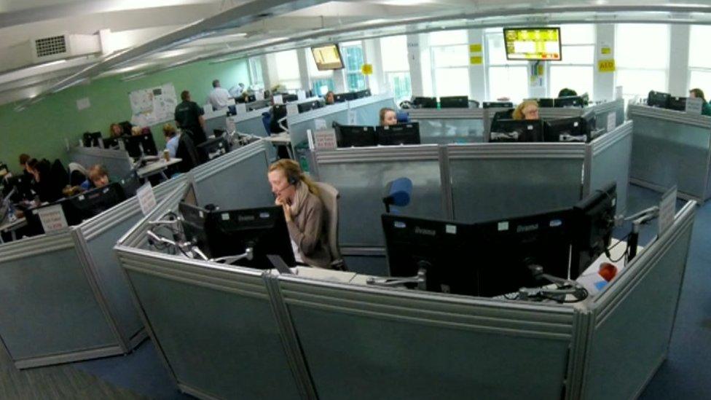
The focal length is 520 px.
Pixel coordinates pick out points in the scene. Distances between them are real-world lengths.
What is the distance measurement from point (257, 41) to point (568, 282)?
648 cm

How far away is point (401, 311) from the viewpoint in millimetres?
2033

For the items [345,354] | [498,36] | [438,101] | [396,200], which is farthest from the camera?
[498,36]

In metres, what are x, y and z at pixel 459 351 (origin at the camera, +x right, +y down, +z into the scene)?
(0.41, 0.59, 2.02)

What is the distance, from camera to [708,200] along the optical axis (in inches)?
217

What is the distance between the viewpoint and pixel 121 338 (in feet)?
13.0

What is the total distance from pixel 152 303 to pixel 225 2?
7.13 feet

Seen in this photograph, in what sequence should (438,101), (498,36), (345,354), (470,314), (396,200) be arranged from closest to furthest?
(470,314), (345,354), (396,200), (438,101), (498,36)

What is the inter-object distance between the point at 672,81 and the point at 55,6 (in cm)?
894

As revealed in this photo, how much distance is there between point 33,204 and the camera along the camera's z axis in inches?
249

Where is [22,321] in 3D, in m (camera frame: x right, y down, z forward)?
(-2.55, 0.93, 3.96)

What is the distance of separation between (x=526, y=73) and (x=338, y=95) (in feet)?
13.2

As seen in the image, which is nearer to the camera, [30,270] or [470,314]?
[470,314]

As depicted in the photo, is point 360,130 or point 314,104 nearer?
point 360,130

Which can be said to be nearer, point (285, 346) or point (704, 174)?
point (285, 346)

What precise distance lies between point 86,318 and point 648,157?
5.96 meters

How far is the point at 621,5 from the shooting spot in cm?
443

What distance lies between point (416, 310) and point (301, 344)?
698 mm

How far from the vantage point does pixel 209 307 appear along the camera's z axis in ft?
8.67

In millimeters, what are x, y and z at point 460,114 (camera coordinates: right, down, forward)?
(1431, -1158, 7035)

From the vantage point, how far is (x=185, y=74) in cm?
1428

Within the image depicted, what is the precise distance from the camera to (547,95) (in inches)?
413

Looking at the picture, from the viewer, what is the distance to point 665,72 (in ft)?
28.6
